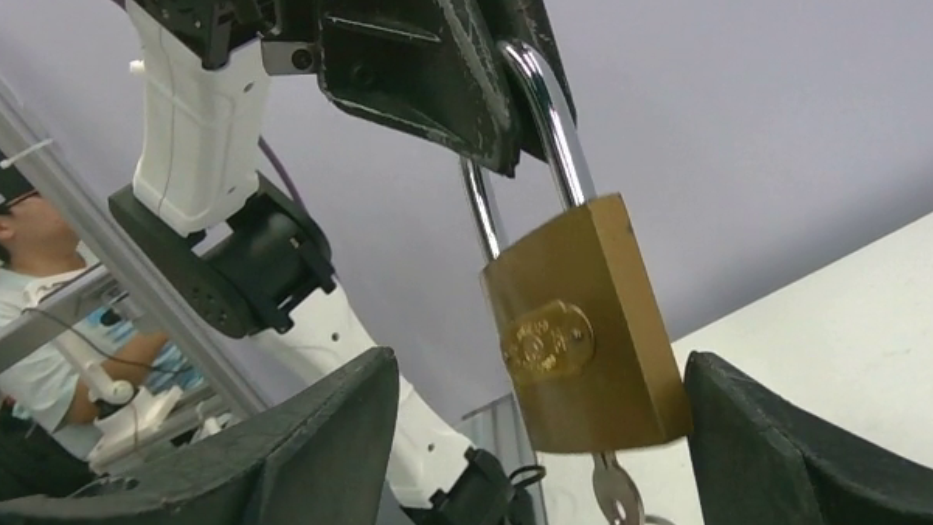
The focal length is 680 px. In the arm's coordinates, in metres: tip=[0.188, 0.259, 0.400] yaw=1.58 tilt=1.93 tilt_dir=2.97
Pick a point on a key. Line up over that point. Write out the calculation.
Key: at (613, 485)
Where the gripper would land: (541, 369)
Gap right in the picture ≈ 0.003 m
Gap up in the picture ≈ -0.008 m
Picture right, in the arm's axes = (cos(yaw), sin(yaw)) = (cos(1.58), sin(1.58)) = (-0.009, 1.000)
Picture up, in the arm's axes = (-sin(yaw), cos(yaw)) = (-1.000, -0.009)
Move = gap right × picture right + gap up × picture up = 0.003 × (-0.009, 1.000) + (-0.008) × (-1.000, -0.009) = (0.008, 0.003) m
New position = tip + move = (0.188, 0.259) + (0.008, 0.003) = (0.196, 0.262) m
Length of the move = √(0.008² + 0.003²) = 0.009 m
Lined up to begin with (within 0.02 m)? 0.009 < 0.02, so yes
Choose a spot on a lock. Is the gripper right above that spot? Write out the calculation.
Lock: at (568, 289)
Where the gripper would land: (541, 369)
Gap right in the picture ≈ 0.014 m
Gap up in the picture ≈ 0.001 m
Picture right, in the arm's axes = (cos(yaw), sin(yaw)) = (cos(1.58), sin(1.58)) = (-0.009, 1.000)
Picture up, in the arm's axes = (-sin(yaw), cos(yaw)) = (-1.000, -0.009)
Move = gap right × picture right + gap up × picture up = 0.014 × (-0.009, 1.000) + 0.001 × (-1.000, -0.009) = (-0.001, 0.014) m
New position = tip + move = (0.188, 0.259) + (-0.001, 0.014) = (0.187, 0.273) m
Length of the move = √((-0.001)² + 0.014²) = 0.014 m
Lined up (within 0.02 m)? 0.014 < 0.02, so yes
